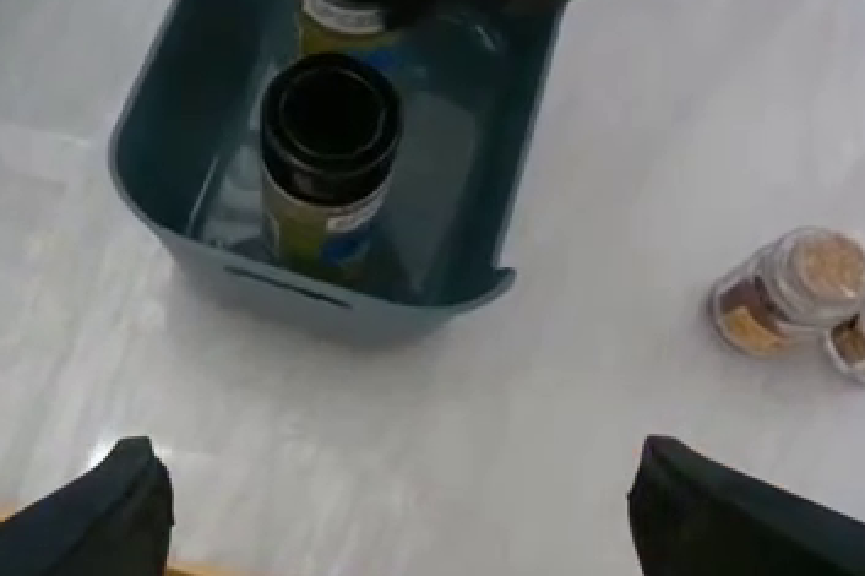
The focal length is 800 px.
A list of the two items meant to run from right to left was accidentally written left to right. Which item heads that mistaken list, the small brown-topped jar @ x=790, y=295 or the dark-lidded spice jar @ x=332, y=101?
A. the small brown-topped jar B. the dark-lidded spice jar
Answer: B.
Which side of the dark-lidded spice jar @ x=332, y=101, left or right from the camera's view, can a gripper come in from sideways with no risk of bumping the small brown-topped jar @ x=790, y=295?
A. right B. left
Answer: B.
